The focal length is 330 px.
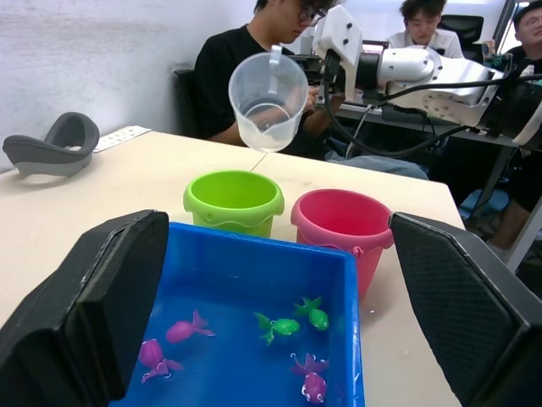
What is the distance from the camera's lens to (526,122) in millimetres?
327

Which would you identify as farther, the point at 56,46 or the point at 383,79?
the point at 56,46

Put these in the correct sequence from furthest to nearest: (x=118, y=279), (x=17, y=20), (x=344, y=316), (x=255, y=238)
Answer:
(x=17, y=20), (x=255, y=238), (x=344, y=316), (x=118, y=279)

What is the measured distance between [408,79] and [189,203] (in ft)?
0.904

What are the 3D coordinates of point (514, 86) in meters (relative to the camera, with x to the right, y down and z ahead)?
(0.243, -0.115, 0.324)

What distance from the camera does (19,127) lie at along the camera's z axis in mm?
656

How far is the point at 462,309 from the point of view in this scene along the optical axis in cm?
6.5

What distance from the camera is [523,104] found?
1.055ft

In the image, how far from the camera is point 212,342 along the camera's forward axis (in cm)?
29.4

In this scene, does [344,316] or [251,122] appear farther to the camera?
[251,122]

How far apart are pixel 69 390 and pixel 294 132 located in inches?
15.41

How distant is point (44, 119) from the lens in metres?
0.700

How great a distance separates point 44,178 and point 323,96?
0.542m

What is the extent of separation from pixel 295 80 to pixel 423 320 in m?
0.359

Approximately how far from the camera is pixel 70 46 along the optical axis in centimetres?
72.5

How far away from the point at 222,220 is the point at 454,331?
310mm

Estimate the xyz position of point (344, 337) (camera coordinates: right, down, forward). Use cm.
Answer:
(5.4, 9.5, 23.7)

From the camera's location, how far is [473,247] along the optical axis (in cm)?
6.8

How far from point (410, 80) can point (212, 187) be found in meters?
0.269

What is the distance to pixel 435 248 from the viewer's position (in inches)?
2.90

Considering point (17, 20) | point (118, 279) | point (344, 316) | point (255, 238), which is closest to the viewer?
point (118, 279)

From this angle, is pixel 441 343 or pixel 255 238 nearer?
pixel 441 343

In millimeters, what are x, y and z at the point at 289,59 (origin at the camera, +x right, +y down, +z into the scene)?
(24, -168, 388)
